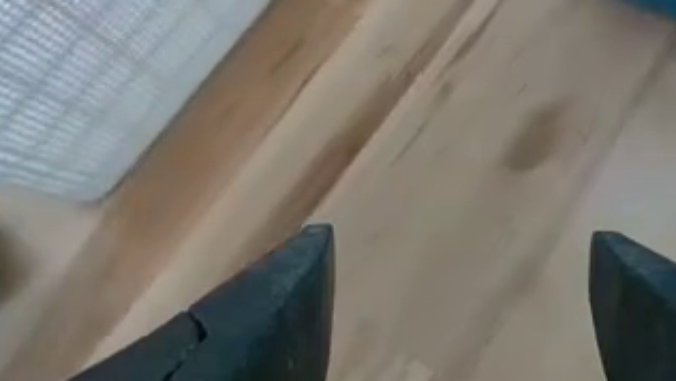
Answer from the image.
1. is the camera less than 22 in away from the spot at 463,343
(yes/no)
yes
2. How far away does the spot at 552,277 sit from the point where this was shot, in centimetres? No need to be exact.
approximately 30 cm
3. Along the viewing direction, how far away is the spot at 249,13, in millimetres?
approximately 349 mm
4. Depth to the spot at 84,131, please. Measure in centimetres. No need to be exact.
approximately 31 cm
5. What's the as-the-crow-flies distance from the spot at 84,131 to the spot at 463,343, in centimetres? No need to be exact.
approximately 19 cm
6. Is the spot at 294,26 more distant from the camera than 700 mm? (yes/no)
no
